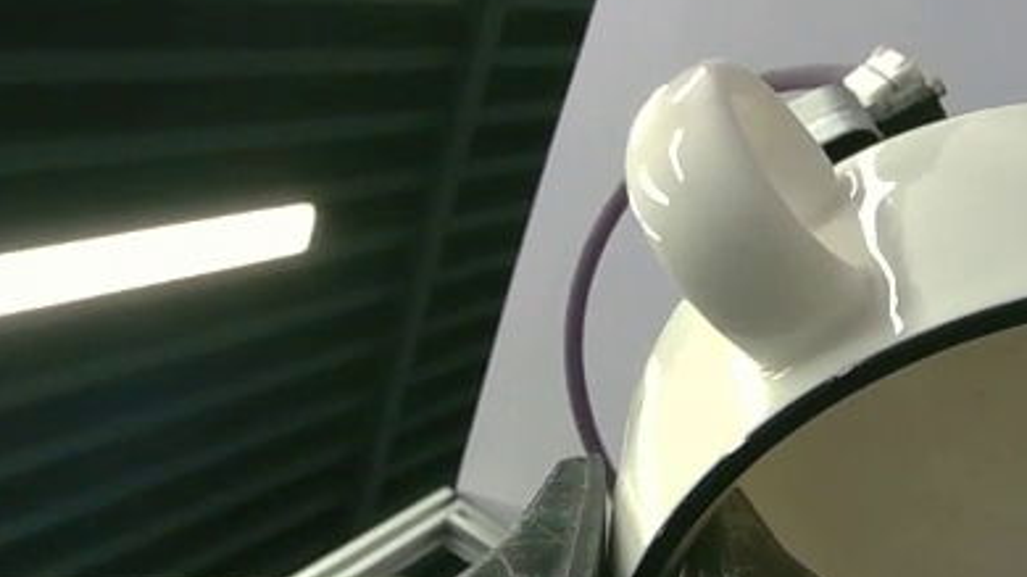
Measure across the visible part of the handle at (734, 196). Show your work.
True size: about 2.9 cm
Endpoints: (663, 89), (829, 338)
Size in pixels = sqrt((829 - 663)^2 + (338 - 89)^2) = 299 px
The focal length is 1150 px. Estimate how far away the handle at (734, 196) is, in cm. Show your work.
Depth = focal length * true size / size in pixels = 1150 * 2.9 / 299 = 11.2 cm
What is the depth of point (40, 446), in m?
1.847
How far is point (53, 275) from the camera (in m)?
1.704
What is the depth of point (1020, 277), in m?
0.101
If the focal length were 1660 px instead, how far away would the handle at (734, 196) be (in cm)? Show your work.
Depth = focal length * true size / size in pixels = 1660 * 2.9 / 299 = 16.1 cm
